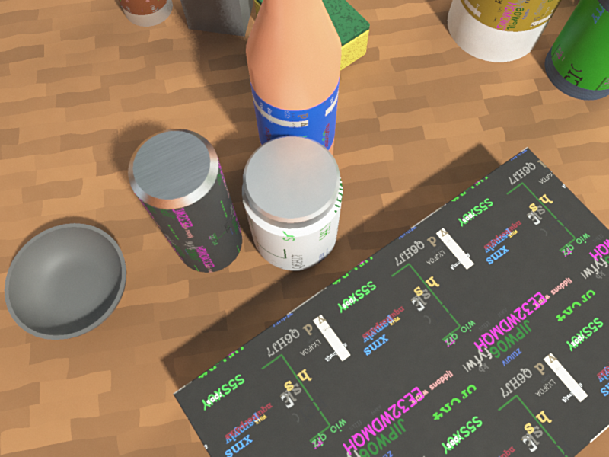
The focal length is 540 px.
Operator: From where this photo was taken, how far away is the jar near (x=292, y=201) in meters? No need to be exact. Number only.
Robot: 0.34
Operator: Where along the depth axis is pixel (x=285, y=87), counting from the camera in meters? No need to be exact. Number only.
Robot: 0.33
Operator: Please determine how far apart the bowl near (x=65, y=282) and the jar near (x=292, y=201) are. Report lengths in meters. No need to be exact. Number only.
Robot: 0.21
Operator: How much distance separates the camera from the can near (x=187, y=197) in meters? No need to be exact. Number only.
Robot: 0.31
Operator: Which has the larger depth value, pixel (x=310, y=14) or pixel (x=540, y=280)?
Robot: pixel (x=540, y=280)
